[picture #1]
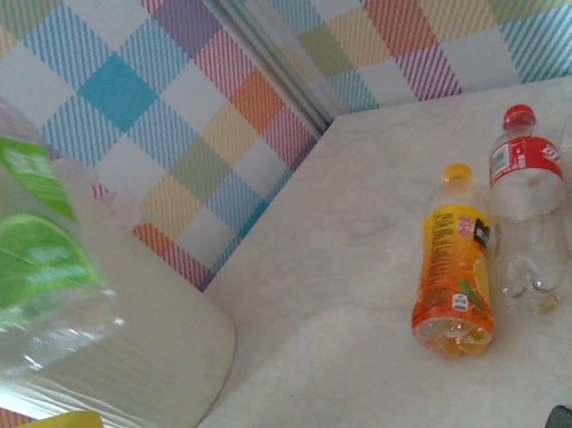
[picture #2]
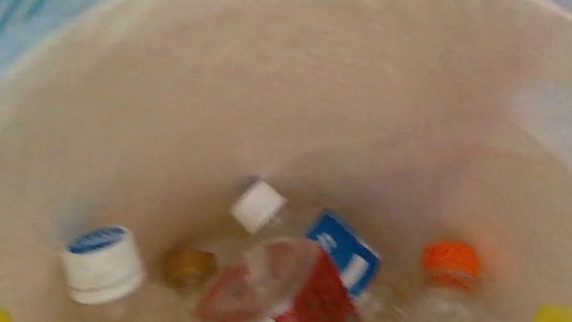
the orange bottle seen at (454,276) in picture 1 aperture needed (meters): 0.055
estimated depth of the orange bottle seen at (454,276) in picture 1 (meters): 0.355
